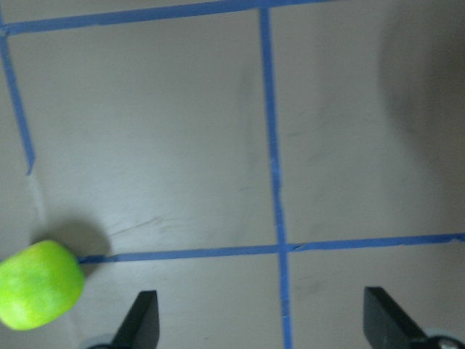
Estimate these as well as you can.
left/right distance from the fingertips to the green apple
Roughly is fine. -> 186 millimeters to the left
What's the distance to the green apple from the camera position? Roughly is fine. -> ~303 millimeters
